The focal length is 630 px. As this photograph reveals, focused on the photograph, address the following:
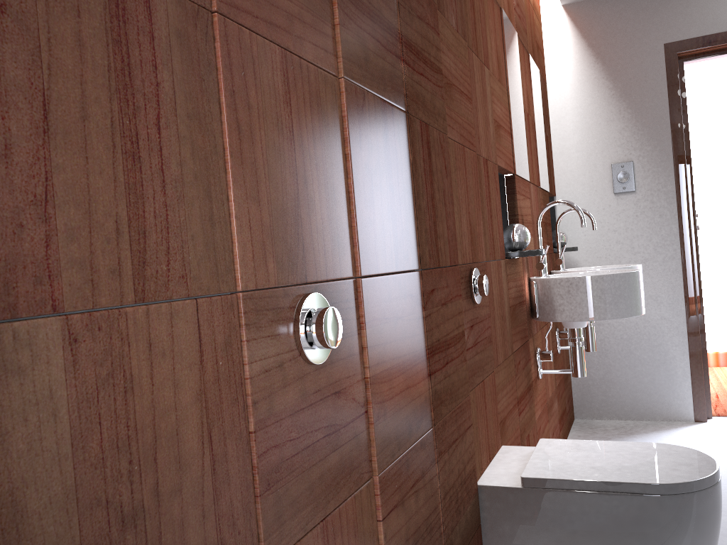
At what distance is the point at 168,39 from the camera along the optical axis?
64cm

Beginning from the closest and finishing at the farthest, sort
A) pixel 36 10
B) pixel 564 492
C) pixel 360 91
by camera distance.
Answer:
1. pixel 36 10
2. pixel 360 91
3. pixel 564 492

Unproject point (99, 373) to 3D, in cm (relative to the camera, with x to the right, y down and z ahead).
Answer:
(-22, 8, 53)

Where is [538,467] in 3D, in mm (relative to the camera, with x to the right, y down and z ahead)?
(331, 368, 1190)

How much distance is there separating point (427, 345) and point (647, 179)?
0.51 meters

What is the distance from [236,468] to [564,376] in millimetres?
699

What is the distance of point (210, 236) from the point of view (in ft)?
2.22

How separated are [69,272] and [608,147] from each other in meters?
0.93

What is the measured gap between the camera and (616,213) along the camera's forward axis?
1.12 metres

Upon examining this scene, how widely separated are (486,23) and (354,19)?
0.95 feet

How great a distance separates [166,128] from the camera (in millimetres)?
625

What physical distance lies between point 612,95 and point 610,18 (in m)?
0.14

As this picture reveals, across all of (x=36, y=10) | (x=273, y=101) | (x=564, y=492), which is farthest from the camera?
(x=564, y=492)

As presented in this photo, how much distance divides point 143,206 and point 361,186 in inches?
19.3

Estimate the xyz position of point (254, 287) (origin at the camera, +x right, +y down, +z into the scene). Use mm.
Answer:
(-128, 17, 738)

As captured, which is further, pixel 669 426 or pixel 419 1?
pixel 419 1

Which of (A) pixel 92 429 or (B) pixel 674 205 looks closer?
(A) pixel 92 429

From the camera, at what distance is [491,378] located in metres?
1.22

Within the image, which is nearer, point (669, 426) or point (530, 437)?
point (669, 426)

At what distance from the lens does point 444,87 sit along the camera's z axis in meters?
1.23

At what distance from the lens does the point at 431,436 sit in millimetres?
1252

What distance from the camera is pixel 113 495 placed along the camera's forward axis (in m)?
0.53

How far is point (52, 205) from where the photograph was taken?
50 cm
